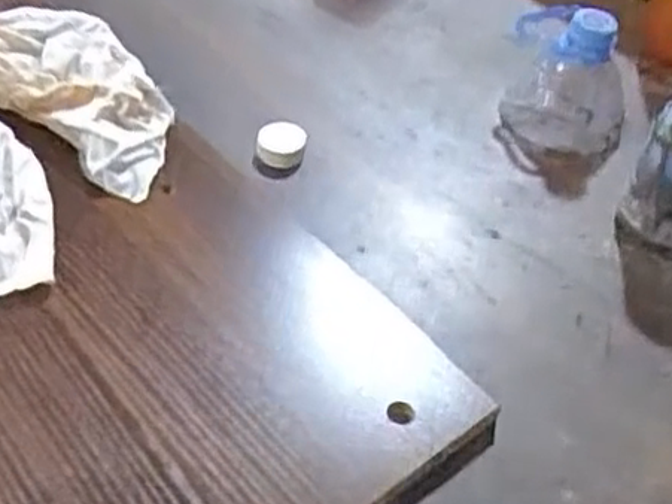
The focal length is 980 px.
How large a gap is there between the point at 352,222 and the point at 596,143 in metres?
0.197

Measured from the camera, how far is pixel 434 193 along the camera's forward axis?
669 millimetres

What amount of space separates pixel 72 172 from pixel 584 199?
0.336 m

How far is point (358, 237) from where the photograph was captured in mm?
626

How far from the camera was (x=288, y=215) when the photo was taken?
0.627m

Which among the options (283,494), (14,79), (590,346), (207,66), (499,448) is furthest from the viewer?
(207,66)

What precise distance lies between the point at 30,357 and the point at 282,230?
172 mm

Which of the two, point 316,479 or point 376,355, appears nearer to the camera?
point 316,479

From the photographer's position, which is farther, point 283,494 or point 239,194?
point 239,194

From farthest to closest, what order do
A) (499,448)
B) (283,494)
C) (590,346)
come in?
(590,346) > (499,448) > (283,494)

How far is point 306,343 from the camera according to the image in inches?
21.30

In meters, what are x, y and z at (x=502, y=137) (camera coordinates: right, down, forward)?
(0.120, -0.083, 0.708)

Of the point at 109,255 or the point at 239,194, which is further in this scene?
the point at 239,194

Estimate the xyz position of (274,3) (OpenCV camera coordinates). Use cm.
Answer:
(-5.0, -20.3, 79.2)

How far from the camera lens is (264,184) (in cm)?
64.9

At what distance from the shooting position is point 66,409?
1.652ft

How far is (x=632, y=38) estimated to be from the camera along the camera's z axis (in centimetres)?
80.6

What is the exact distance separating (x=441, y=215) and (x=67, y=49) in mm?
286

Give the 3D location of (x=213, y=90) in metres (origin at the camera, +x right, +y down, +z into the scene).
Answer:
(-0.088, -0.116, 0.699)

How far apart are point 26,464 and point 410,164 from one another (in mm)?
332

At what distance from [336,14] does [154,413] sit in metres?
0.414

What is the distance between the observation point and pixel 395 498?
494 mm

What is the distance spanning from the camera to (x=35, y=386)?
0.510 meters
